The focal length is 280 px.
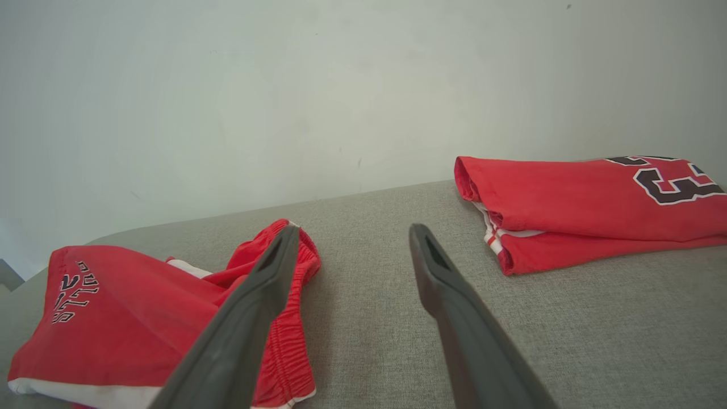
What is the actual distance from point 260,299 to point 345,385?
0.13m

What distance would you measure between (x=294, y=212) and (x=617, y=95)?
55.2 cm

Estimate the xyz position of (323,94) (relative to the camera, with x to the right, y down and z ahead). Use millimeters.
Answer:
(-68, -194, 496)

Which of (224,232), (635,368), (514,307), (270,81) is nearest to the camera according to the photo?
(635,368)

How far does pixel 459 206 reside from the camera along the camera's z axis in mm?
319

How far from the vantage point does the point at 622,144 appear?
0.47 meters

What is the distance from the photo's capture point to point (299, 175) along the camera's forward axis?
57.9 cm

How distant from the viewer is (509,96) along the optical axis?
0.46 m

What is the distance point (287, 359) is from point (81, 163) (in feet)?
2.63

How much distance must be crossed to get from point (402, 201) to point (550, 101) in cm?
32.7

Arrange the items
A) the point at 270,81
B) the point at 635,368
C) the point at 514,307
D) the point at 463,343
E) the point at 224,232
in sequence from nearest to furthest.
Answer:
the point at 463,343
the point at 635,368
the point at 514,307
the point at 224,232
the point at 270,81

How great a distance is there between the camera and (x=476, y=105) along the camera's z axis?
0.48 meters

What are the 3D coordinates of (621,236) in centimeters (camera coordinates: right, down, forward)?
(20.1, 2.5, 20.9)

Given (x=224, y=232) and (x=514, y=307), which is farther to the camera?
(x=224, y=232)

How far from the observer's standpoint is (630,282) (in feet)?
0.62

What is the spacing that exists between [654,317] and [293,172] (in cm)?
54.1

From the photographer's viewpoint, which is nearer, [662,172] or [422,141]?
[662,172]

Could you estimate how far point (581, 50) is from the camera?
1.379 ft

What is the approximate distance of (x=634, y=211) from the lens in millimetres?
221

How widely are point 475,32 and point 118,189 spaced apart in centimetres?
81.8

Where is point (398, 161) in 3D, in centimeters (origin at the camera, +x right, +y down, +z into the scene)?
(7.1, -8.3, 54.1)

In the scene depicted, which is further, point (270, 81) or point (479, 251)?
point (270, 81)

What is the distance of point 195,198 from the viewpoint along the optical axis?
63.6cm
